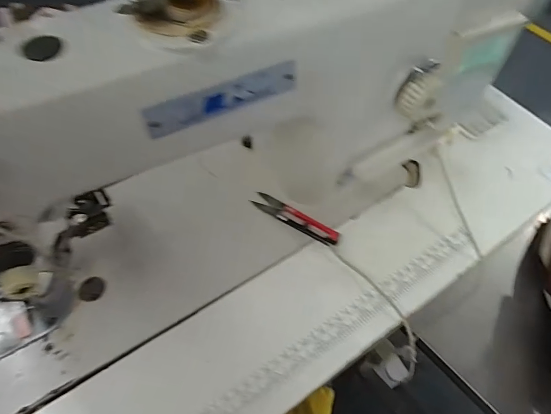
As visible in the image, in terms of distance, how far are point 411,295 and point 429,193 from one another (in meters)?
0.126

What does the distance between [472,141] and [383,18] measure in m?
0.271

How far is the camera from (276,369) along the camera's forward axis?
12.70 inches

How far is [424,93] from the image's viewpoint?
32.4 cm

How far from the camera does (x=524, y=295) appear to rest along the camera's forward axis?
2.155 ft

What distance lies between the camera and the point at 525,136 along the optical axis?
49.0 centimetres

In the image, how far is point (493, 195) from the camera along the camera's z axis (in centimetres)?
43.5

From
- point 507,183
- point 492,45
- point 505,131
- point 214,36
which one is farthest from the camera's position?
point 505,131

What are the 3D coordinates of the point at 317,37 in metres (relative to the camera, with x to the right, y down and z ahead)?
(0.029, -0.114, 0.266)

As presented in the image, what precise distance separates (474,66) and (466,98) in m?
0.036

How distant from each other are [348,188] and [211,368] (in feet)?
0.735

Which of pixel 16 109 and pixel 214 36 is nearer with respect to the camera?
pixel 214 36

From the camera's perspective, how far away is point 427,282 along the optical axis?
37.0 centimetres

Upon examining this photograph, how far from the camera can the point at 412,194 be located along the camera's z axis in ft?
1.414

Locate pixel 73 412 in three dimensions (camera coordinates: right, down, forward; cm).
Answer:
(-15.9, 16.3, 31.0)

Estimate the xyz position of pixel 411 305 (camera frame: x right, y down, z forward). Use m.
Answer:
(0.128, 0.093, 0.358)

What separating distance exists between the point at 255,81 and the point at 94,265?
246 mm

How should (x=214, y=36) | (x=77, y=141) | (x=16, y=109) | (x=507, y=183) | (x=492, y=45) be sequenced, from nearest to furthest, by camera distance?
(x=214, y=36) → (x=16, y=109) → (x=77, y=141) → (x=492, y=45) → (x=507, y=183)

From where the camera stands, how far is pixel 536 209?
42.9 cm

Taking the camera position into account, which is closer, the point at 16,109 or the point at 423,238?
the point at 16,109

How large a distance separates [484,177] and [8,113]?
459mm

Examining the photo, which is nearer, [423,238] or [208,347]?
[208,347]

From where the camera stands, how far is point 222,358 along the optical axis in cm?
33.2
